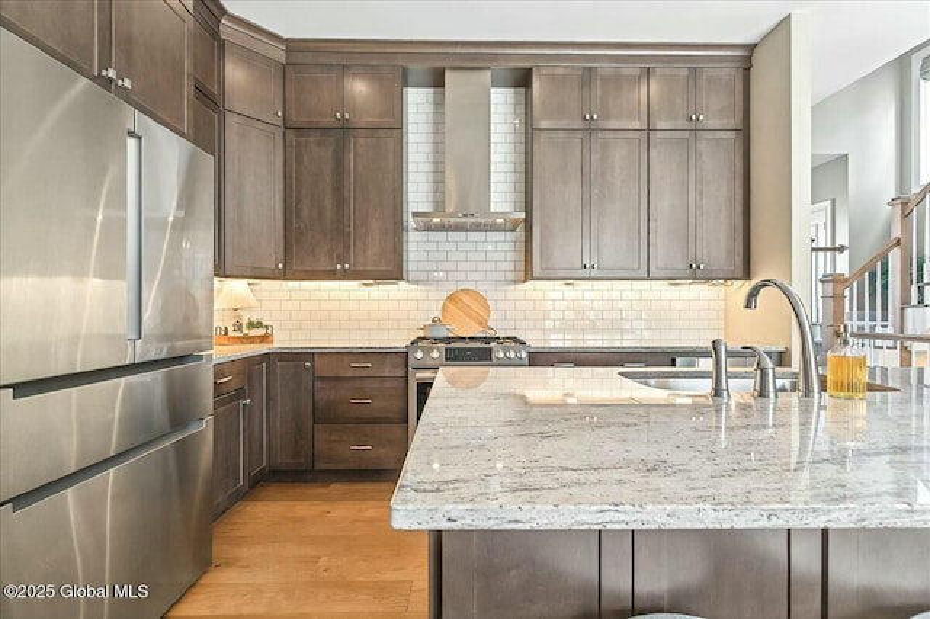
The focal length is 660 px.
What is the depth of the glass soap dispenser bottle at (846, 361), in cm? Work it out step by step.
Opposite edges: (845, 324), (845, 398)
Actual size ≈ 17.2 cm
Apparent size = 398 - 324 = 74 px
Distance = focal length × actual size / apparent size = 660 × 17.2 / 74 = 153.4 cm
